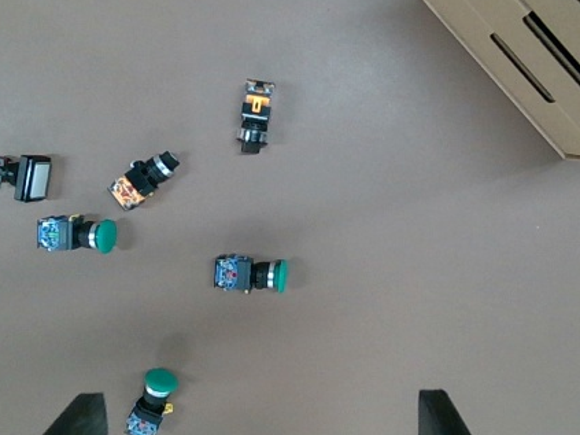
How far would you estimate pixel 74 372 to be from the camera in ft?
2.090

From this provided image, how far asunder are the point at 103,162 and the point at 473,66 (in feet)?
1.389

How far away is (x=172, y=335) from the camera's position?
24.68 inches

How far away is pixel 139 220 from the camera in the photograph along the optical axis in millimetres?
606

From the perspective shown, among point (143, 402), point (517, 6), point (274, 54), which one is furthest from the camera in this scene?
point (143, 402)

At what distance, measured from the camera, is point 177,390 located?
0.638 meters

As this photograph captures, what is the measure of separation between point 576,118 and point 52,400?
65.2cm

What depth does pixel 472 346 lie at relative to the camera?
2.036 ft

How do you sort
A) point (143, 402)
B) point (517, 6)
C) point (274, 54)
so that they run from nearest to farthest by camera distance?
point (517, 6) → point (274, 54) → point (143, 402)

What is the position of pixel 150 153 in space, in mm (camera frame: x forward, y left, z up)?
(594, 156, 72)

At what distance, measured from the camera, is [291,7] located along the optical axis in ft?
1.857

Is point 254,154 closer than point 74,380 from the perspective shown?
Yes

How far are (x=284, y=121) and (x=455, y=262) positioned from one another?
25.2 cm

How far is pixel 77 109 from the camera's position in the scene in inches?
23.17

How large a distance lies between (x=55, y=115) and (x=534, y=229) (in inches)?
21.79

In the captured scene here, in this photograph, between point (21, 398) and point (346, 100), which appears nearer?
point (346, 100)

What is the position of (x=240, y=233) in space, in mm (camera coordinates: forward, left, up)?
(606, 56, -18)

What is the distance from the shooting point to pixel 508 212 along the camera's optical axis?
59.5cm

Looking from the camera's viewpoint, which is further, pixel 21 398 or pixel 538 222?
pixel 21 398

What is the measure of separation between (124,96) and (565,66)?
1.438 ft

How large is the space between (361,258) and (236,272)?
143 mm

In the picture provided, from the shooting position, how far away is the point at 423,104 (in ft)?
1.899

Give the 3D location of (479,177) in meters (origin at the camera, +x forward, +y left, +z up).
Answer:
(0.590, -0.212, 0.045)
